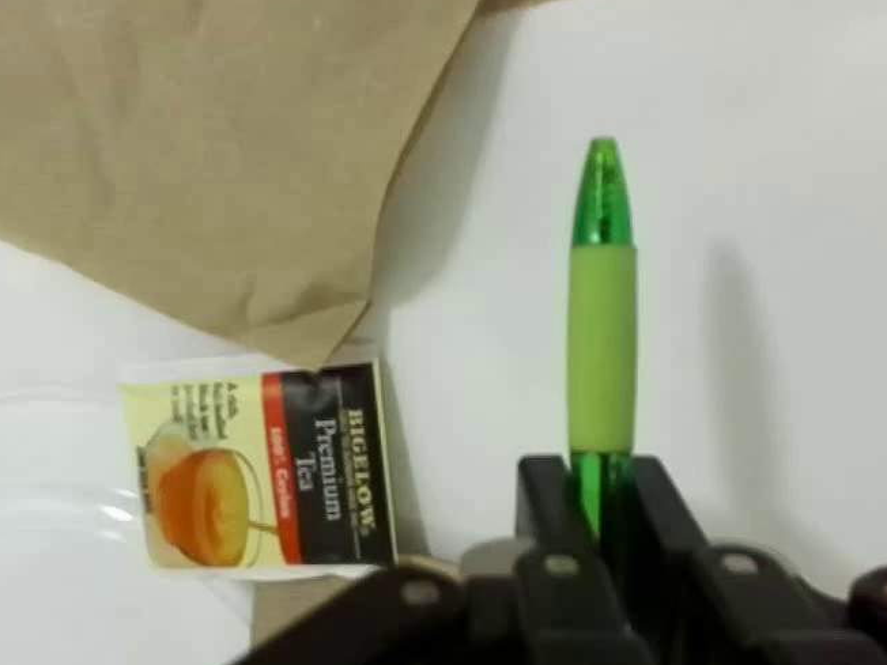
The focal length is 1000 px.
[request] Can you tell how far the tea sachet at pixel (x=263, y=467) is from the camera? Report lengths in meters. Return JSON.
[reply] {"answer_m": 0.229}
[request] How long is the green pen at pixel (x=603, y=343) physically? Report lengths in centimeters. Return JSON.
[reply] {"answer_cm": 6.2}
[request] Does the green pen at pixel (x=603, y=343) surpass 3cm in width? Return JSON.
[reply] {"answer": false}
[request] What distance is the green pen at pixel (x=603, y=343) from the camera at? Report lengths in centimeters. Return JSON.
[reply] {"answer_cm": 15.7}
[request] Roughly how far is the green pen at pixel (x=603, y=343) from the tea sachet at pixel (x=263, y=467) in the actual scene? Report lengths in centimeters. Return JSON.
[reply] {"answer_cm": 9.9}
